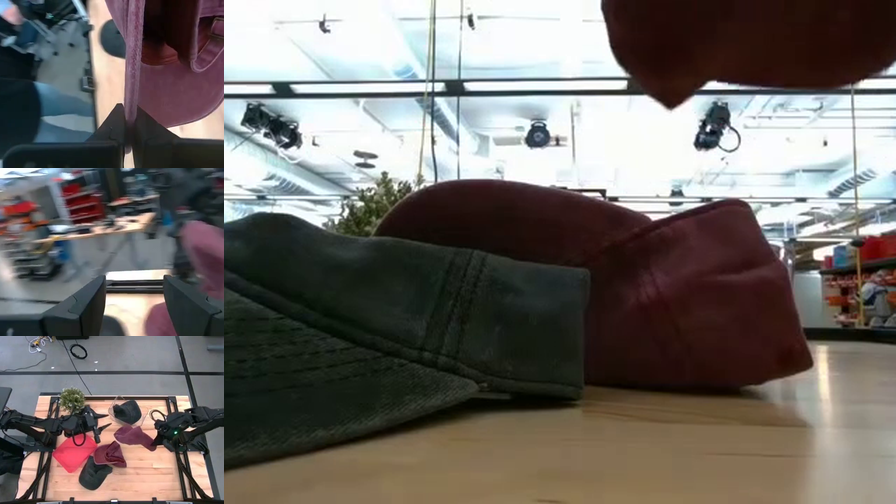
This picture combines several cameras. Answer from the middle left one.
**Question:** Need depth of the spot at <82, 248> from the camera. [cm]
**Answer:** Somewhere near 418.6 cm.

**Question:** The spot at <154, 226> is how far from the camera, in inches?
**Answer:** Estimated at 87.0 in.

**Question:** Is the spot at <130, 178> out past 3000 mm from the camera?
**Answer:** yes

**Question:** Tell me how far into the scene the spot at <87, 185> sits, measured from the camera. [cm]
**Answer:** The depth is 506.7 cm.

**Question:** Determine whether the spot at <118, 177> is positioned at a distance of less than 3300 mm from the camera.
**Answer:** no

